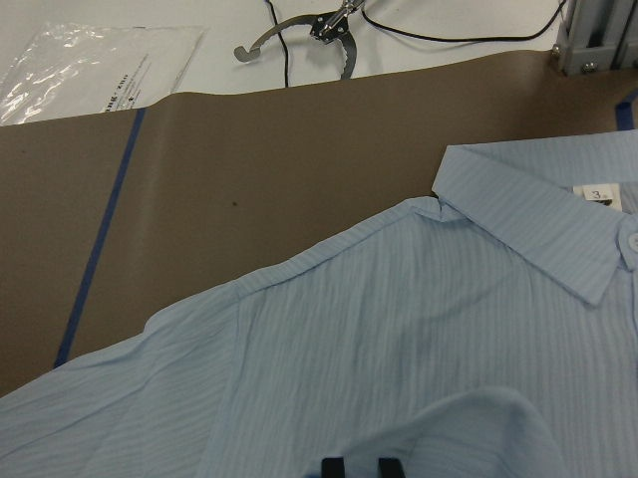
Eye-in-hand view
what depth is pixel (605, 84) at
A. 0.32 meters B. 0.15 meters

A.

ok so pixel (91, 109) and pixel (401, 137), which one is further away from the camera in this shot
A. pixel (401, 137) B. pixel (91, 109)

B.

From this vantage point, how far off is pixel (231, 327)?
A. 0.50 meters B. 0.32 meters

B.

how far is pixel (53, 336) from pixel (605, 84) in real life
A. 0.45 meters B. 0.16 meters C. 0.26 meters D. 0.75 meters

A.

